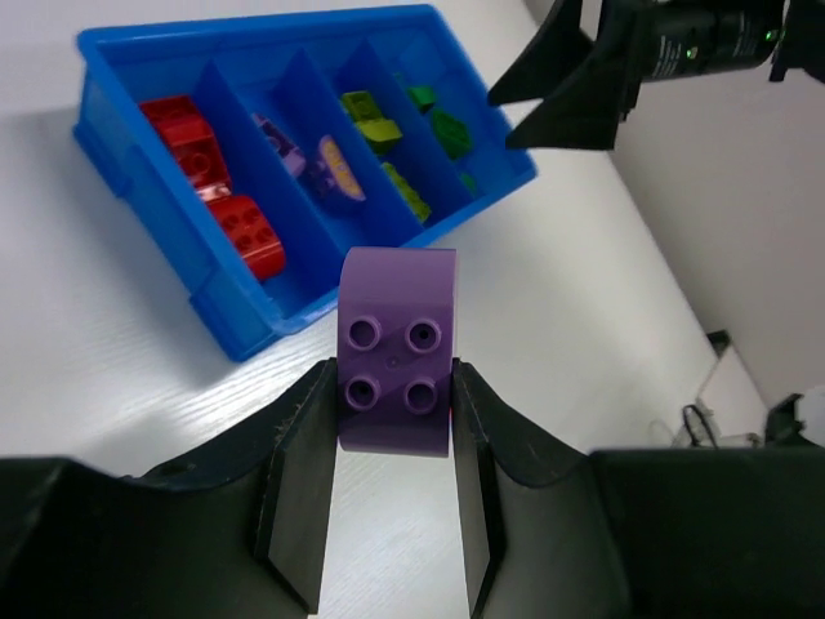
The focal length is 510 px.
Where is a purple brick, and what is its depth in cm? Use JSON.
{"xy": [396, 297], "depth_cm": 13.7}
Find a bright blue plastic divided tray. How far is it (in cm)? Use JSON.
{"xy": [285, 67], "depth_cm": 40.7}
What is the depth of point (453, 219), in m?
0.399
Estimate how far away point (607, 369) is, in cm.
61.7
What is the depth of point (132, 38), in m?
0.281
